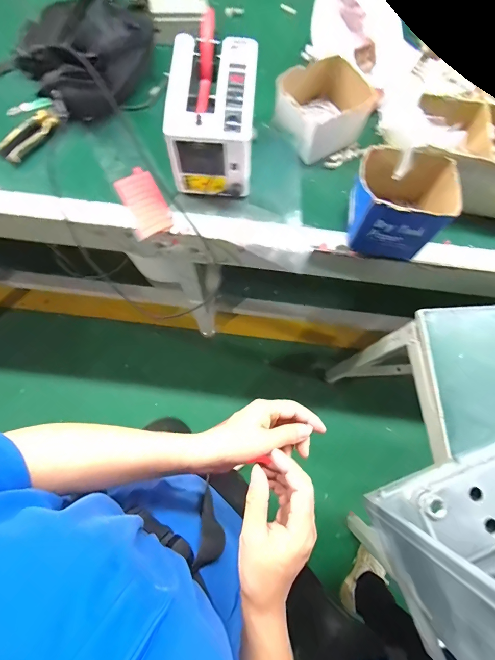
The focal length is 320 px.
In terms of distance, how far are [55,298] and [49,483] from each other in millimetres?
1169

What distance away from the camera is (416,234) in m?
0.528

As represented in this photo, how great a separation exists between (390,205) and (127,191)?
1.558ft

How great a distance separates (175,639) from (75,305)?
130.5 cm

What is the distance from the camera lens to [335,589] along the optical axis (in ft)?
3.525

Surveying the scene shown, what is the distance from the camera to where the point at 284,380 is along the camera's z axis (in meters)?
1.363

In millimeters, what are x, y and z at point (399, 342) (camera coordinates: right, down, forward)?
(303, 25, 639)

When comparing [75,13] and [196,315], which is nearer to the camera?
[75,13]

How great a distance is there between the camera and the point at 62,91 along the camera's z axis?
581mm

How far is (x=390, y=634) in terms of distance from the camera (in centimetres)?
87.8

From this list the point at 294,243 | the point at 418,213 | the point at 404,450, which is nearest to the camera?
the point at 418,213

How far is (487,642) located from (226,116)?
69.9cm

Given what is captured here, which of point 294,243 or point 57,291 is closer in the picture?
point 294,243

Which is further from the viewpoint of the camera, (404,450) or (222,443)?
(404,450)

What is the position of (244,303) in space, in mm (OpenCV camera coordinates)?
(-11, -100, 1218)

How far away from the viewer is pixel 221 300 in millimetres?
1208

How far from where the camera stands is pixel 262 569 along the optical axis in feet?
0.836

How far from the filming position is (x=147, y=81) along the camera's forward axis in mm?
682

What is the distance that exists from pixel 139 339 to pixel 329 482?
92.1cm

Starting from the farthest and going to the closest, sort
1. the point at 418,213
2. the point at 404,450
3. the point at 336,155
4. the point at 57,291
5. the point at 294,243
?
the point at 57,291
the point at 404,450
the point at 336,155
the point at 294,243
the point at 418,213

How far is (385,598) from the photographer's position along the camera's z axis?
0.943 m

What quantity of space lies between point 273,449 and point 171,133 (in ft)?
1.612

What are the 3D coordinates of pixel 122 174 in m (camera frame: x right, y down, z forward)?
(-0.252, -0.312, 0.643)
